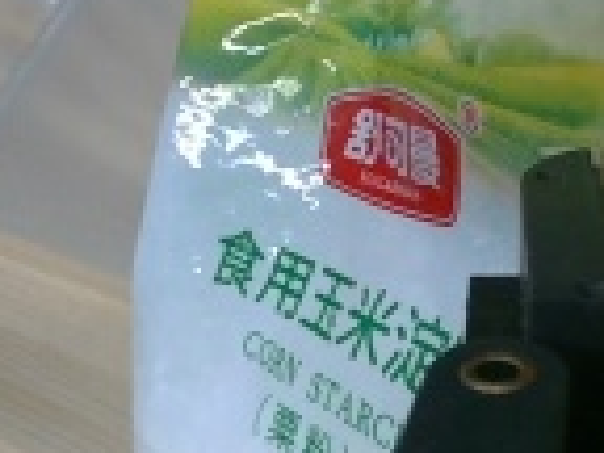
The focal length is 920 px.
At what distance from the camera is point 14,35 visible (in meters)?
0.36

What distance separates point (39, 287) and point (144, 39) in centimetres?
11.2

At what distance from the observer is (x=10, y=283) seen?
1.045ft

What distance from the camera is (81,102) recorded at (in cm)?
22.4

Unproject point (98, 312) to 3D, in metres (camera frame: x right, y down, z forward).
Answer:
(-0.058, 0.025, 0.296)

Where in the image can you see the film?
(555, 90)

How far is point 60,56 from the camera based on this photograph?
215mm

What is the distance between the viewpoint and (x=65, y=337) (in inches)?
11.72

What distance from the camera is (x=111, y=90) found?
22.9cm

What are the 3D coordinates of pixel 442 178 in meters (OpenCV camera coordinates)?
(0.021, -0.007, 0.132)

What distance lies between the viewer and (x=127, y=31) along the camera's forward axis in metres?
0.23

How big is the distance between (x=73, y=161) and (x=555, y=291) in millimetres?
172

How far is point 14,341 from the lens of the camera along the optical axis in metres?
0.31
